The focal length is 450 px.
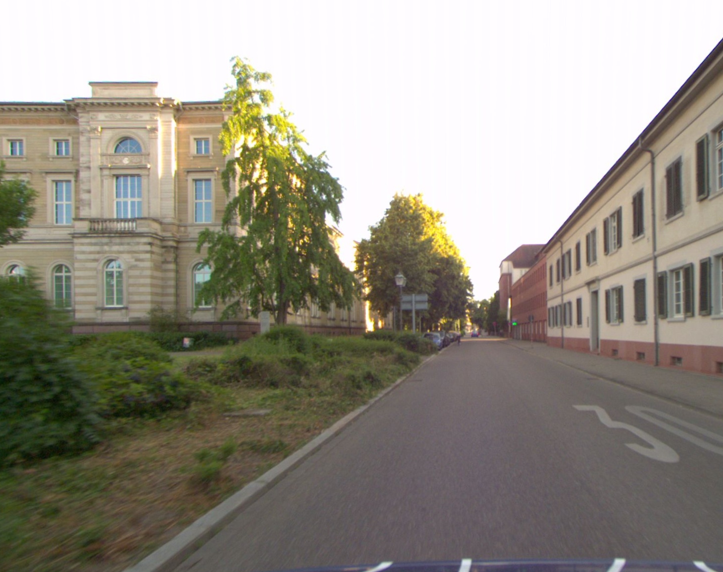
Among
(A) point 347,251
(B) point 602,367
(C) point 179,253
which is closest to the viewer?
(B) point 602,367

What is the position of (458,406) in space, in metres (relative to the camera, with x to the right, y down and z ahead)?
(2.16, 2.61, 9.40)

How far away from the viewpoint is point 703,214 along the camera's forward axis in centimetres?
1128

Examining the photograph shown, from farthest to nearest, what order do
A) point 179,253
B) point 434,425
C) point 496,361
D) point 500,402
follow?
1. point 179,253
2. point 496,361
3. point 500,402
4. point 434,425

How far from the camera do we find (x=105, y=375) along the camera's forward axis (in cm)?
760

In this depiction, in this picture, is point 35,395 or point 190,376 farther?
point 190,376

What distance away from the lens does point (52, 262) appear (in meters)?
39.8

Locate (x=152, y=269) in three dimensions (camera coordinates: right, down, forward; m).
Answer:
(-13.73, -0.89, 36.18)

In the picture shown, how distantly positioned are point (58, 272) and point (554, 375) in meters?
38.0

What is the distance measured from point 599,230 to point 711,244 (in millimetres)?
11265

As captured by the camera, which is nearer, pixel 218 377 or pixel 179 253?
pixel 218 377

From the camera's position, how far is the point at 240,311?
3658cm

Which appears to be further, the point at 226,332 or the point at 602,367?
the point at 226,332

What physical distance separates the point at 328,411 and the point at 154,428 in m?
2.57

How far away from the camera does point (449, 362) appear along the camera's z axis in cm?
2227

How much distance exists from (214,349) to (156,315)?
18.6 ft

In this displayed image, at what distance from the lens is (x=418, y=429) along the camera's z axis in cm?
749

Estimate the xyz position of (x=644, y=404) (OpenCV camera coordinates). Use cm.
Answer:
(612, 253, 849)

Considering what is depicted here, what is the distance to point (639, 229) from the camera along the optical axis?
643 inches

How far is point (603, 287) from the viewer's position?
2067cm

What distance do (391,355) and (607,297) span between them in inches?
424

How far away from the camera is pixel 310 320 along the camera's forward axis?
51.2 m

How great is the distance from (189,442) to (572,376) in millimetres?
12367
